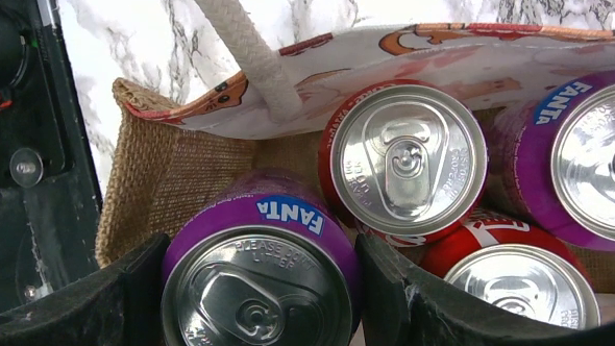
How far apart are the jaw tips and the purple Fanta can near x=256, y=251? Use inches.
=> 1.4 inches.
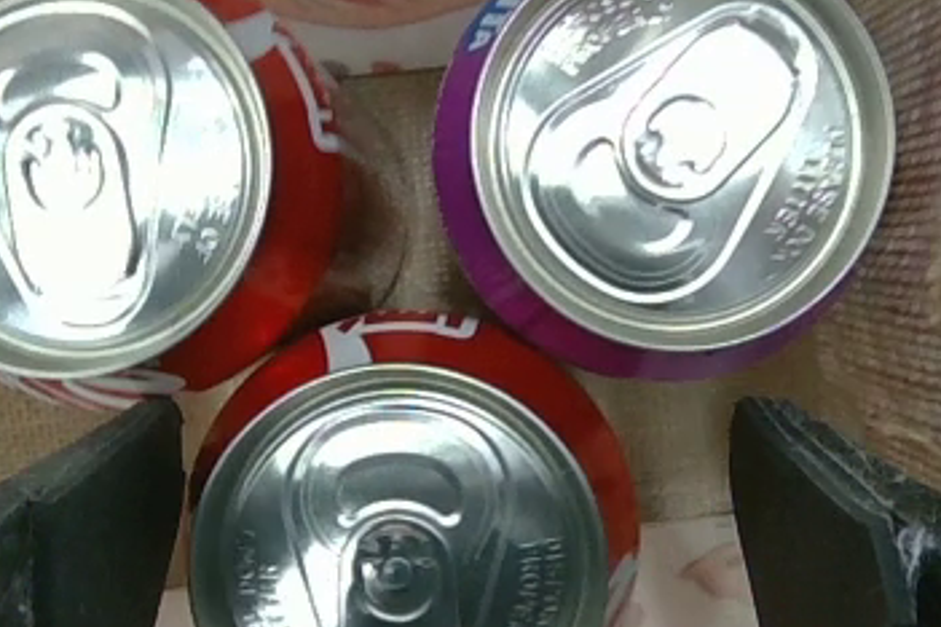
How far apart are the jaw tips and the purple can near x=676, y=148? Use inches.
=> 1.9 inches.
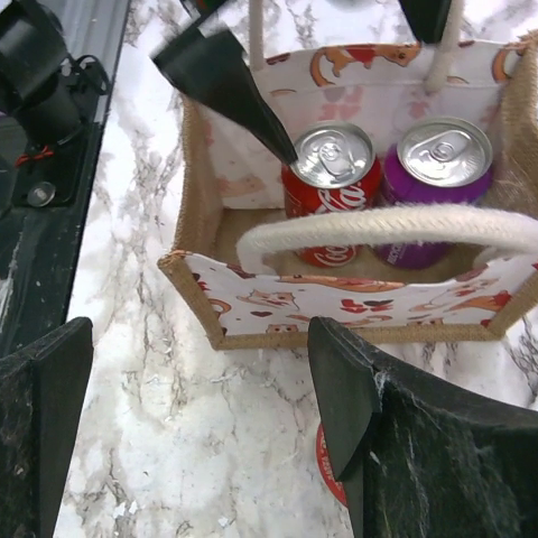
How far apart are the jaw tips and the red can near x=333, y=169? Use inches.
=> 6.6 inches.
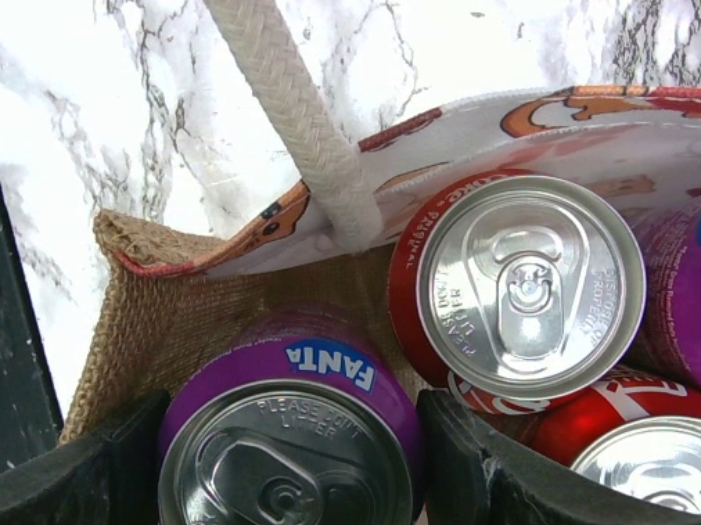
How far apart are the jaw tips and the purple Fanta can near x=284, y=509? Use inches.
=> 1.6 inches.
